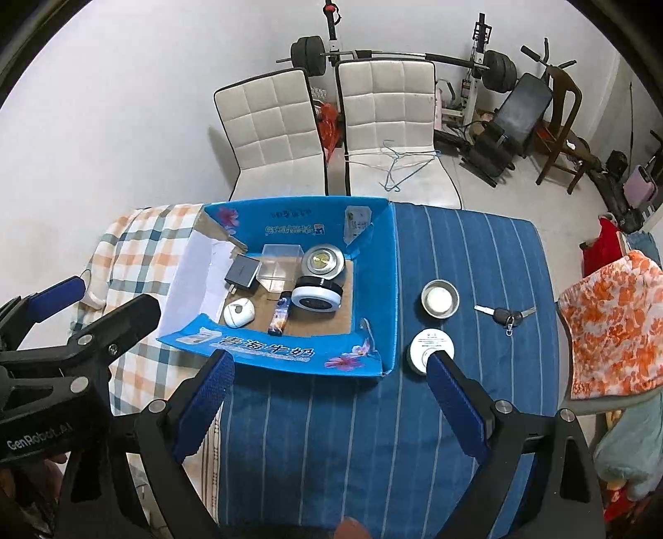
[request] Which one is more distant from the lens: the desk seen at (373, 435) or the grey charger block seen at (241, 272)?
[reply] The more distant is the grey charger block.
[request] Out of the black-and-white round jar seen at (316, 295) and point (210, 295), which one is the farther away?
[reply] I think point (210, 295).
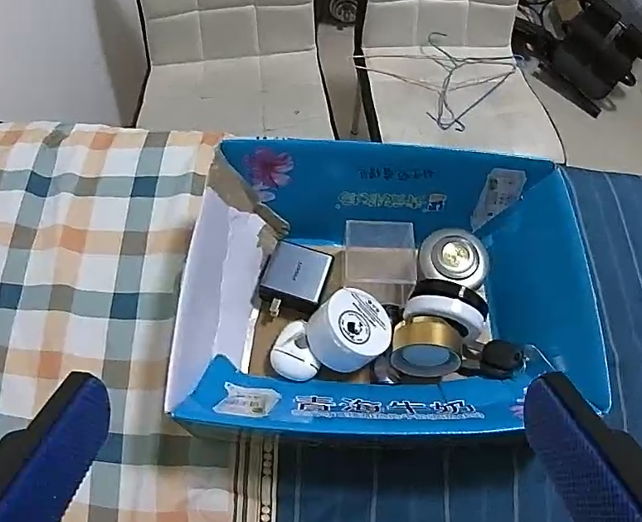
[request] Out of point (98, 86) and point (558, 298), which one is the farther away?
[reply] I think point (98, 86).
